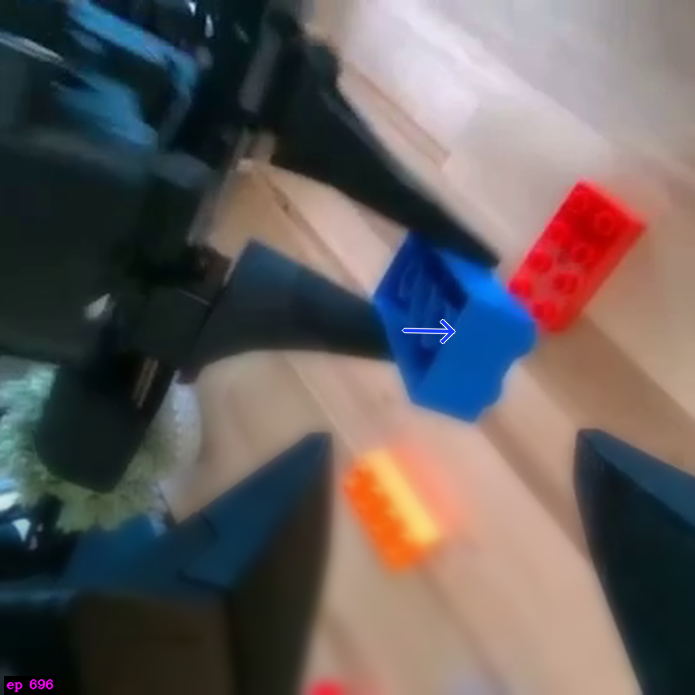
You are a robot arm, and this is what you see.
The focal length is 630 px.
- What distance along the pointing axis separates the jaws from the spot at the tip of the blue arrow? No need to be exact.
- 0.05 m
